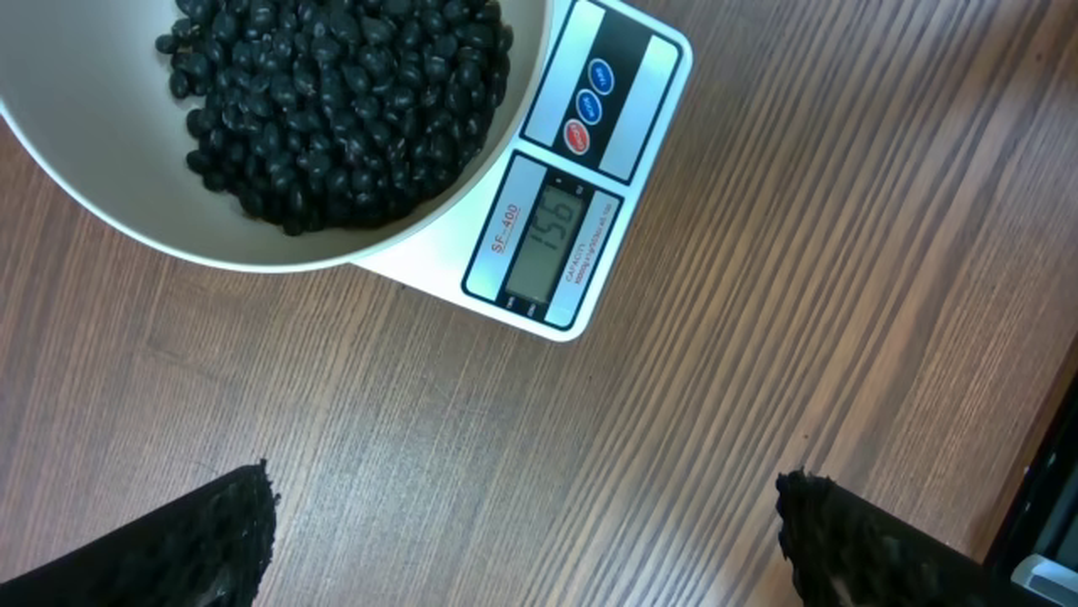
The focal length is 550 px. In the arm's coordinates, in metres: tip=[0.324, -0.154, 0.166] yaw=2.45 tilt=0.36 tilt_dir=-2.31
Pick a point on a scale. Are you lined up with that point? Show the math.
Scale: pixel (514, 255)
Where the gripper would land: (531, 340)
Offset right in the picture ≈ -0.009 m
Offset up in the picture ≈ 0.042 m
Picture right, in the arm's axes = (cos(yaw), sin(yaw)) = (cos(2.45), sin(2.45)) = (-0.770, 0.638)
Picture up, in the arm's axes = (-sin(yaw), cos(yaw)) = (-0.638, -0.770)
Move = offset right · picture right + offset up · picture up = -0.009 · (-0.770, 0.638) + 0.042 · (-0.638, -0.770) = (-0.020, -0.038) m
New position = tip + move = (0.324, -0.154) + (-0.020, -0.038) = (0.304, -0.192) m
Distance to move = √((-0.020)² + (-0.038)²) = 0.043 m
Lined up (within 0.02 m)? 0.043 ≥ 0.02, so no
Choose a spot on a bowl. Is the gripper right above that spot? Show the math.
Bowl: pixel (91, 110)
Where the gripper would land: (531, 340)
Offset right in the picture ≈ -0.147 m
Offset up in the picture ≈ 0.088 m
Picture right, in the arm's axes = (cos(yaw), sin(yaw)) = (cos(2.45), sin(2.45)) = (-0.770, 0.638)
Picture up, in the arm's axes = (-sin(yaw), cos(yaw)) = (-0.638, -0.770)
Move = offset right · picture right + offset up · picture up = -0.147 · (-0.770, 0.638) + 0.088 · (-0.638, -0.770) = (0.057, -0.162) m
New position = tip + move = (0.324, -0.154) + (0.057, -0.162) = (0.381, -0.316) m
Distance to move = √(0.057² + (-0.162)²) = 0.172 m
Lined up (within 0.02 m)? 0.172 ≥ 0.02, so no
